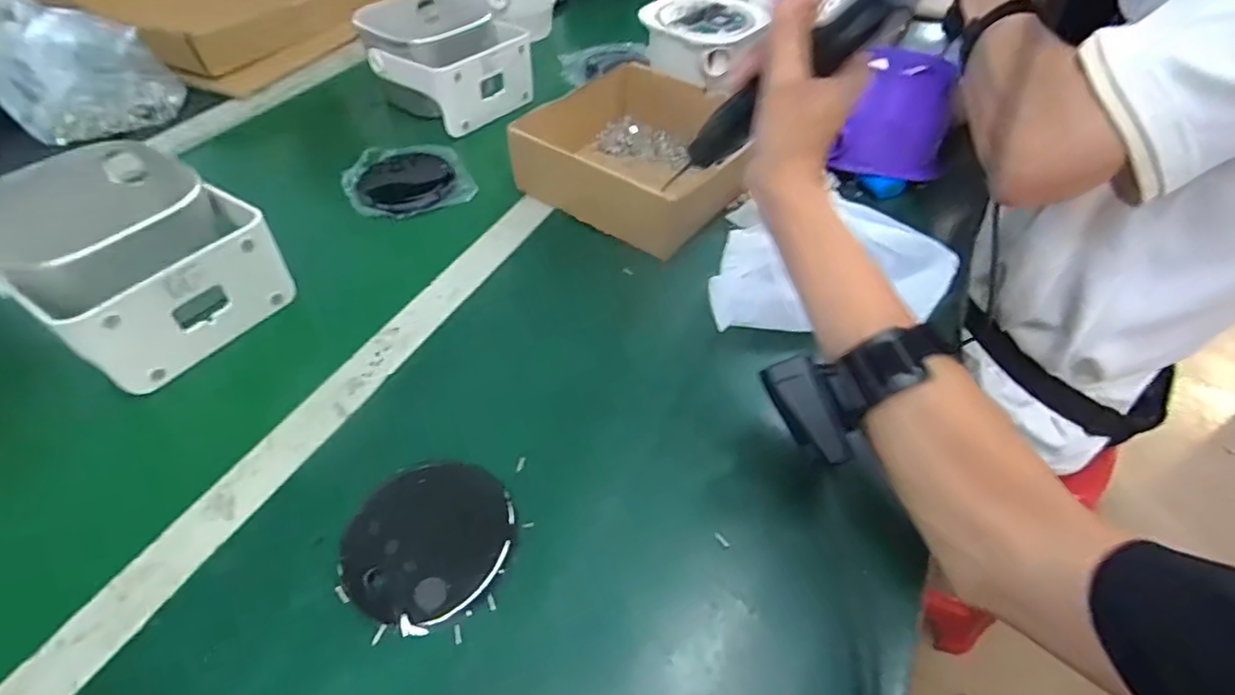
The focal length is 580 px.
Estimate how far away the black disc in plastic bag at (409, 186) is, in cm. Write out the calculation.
Edges: (342, 188), (473, 179)
Actual size ≈ 14.4 cm
Size in pixels = √((473 − 342)² + (188 − 179)²) = 131 px
Distance from the camera = focal length × actual size ÷ size in pixels = 580 × 14.4 ÷ 131 = 63.8 cm
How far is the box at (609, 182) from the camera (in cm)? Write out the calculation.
Edges: (536, 108), (733, 201)
Actual size ≈ 22.7 cm
Size in pixels = √((733 − 536)² + (201 − 108)²) = 218 px
Distance from the camera = focal length × actual size ÷ size in pixels = 580 × 22.7 ÷ 218 = 60.4 cm
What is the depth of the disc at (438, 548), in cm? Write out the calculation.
Edges: (339, 542), (515, 542)
Actual size ≈ 10.9 cm
Size in pixels = 515 − 339 = 176 px
Distance from the camera = focal length × actual size ÷ size in pixels = 580 × 10.9 ÷ 176 = 35.9 cm
